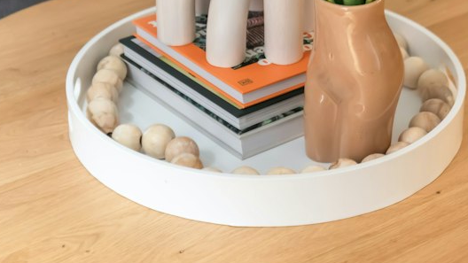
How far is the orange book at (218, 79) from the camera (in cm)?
128.9
